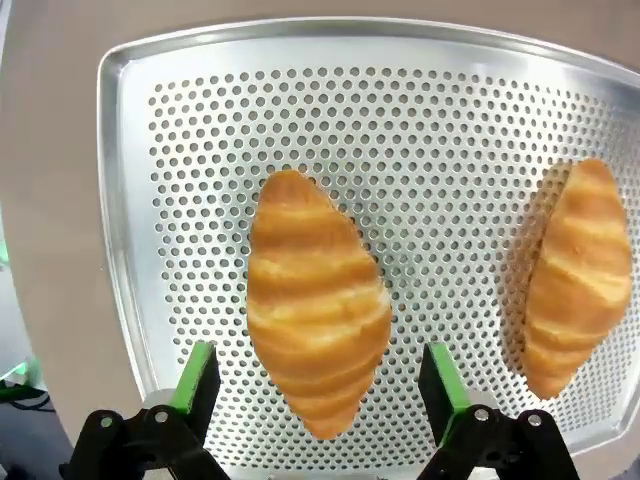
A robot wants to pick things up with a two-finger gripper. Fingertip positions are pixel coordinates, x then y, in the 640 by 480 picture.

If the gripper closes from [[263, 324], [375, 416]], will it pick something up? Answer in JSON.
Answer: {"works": false, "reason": "finger_hits_object"}

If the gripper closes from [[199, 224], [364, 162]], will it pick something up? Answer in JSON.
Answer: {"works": false, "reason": "slips"}

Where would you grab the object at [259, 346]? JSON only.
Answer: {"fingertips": [[234, 320], [409, 318]]}

